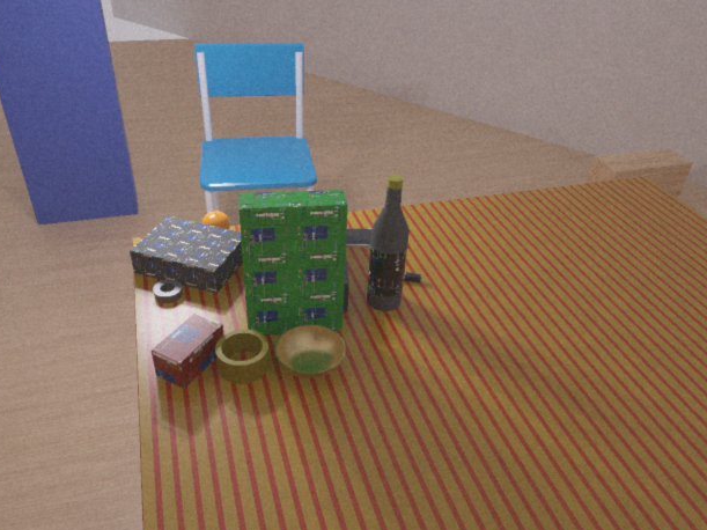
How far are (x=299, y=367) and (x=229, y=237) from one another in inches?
15.67

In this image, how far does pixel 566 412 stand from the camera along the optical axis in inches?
43.22

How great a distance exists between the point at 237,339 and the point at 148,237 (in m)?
0.384

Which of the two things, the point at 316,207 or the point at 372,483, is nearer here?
the point at 372,483

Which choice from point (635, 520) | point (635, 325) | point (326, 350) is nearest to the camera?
point (635, 520)

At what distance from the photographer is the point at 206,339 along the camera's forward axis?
1.117 meters

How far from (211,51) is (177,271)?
1.329m

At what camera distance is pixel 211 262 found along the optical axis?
1.317 m

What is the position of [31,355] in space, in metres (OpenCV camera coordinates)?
(-1.125, 0.318, 2.126)

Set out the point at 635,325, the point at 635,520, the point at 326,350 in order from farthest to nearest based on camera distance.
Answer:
1. the point at 635,325
2. the point at 326,350
3. the point at 635,520

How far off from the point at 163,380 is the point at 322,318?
0.322 meters

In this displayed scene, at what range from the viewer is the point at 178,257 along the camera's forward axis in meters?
1.326

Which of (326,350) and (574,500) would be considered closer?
(574,500)

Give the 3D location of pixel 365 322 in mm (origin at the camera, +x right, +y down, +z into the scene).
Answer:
(24, 120, 1275)

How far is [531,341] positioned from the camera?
124.8cm

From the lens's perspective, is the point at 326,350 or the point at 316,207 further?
the point at 326,350

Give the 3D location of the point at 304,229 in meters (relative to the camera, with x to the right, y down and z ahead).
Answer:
(-0.087, -0.063, 1.094)

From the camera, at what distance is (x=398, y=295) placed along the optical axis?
129.7cm

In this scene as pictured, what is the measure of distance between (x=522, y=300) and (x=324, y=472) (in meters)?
0.629

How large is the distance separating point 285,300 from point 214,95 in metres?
1.532

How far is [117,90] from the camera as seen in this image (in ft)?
8.828

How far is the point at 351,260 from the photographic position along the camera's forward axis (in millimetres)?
1454

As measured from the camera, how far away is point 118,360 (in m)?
2.127
